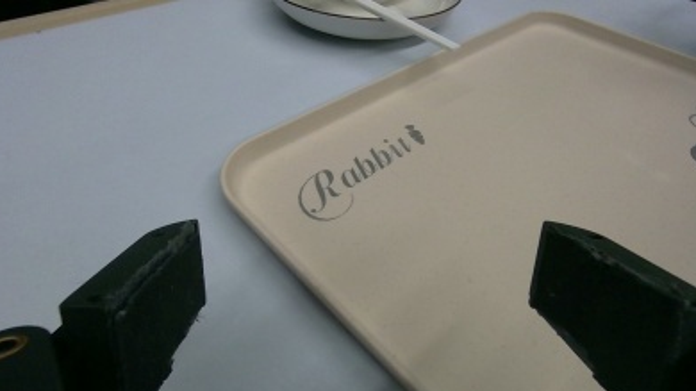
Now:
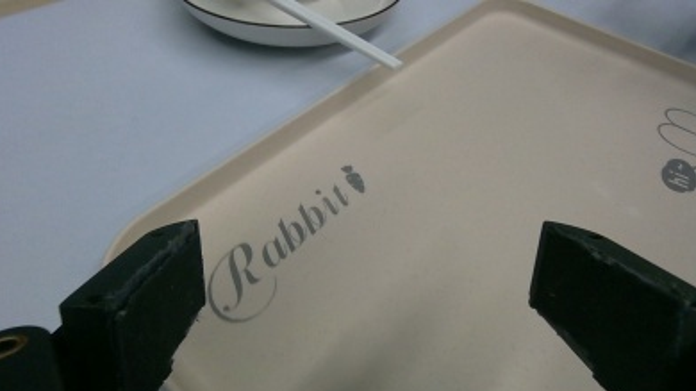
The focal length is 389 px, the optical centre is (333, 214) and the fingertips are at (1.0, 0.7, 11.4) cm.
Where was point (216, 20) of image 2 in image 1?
[301, 12]
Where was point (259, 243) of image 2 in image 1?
[339, 171]
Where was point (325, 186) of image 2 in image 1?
[391, 137]
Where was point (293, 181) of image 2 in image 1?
[364, 132]
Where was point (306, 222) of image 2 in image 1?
[376, 160]
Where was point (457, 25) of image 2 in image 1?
[507, 29]
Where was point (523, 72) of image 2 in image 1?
[565, 69]
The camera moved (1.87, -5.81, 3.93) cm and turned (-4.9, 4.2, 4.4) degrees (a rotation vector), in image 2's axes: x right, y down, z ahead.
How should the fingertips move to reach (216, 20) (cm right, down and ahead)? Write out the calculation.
Match in image 1: (301, 12)
Lens distortion: small
Without the rotation = (301, 12) rotated by (4.9, -4.2, -4.4) degrees = (252, -30)
Parallax in y = -30 − 20 = -50 px
Pixels from centre = -30 − 214 = -244 px
Depth = (focal length × move down − pixels from centre × move ahead) / parallax = (389 × (-5.81) − (-244) × 3.93) / (-50) = (-2260.09 − (-958.92)) / (-50) = -1301.17 / (-50) = 26.0 cm
Right of the camera ≈ -7.9 cm
Down from the camera ≈ -13.1 cm
Offset = (right, down, depth) − fingertips = (-7.9, -13.1, 26.0) − (1.0, 0.7, 11.4) = (-8.9, -13.8, 14.6) cm
Between the fingers? no
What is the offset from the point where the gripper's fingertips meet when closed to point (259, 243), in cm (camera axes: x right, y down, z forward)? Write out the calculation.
Match in image 1: (339, 171)
Lens distortion: small
Without the rotation = (339, 171) rotated by (4.9, -4.2, -4.4) degrees = (306, 138)
Parallax in y = 138 − 243 = -105 px
Pixels from centre = 138 − 214 = -76 px
Depth = (focal length × move down − pixels from centre × move ahead) / parallax = (389 × (-5.81) − (-76) × 3.93) / (-105) = (-2260.09 − (-298.68)) / (-105) = -1961.41 / (-105) = 18.7 cm
Right of the camera = (x − centre x) × depth / focal length = (259 − 333) × 18.7 / 389 = -3.6 cm
Down from the camera = (y − centre y) × depth / focal length = (243 − 214) × 18.7 / 389 = 1.4 cm
Offset = (right, down, depth) − fingertips = (-3.6, 1.4, 18.7) − (1.0, 0.7, 11.4) = (-4.6, 0.7, 7.3) cm
Between the fingers? no
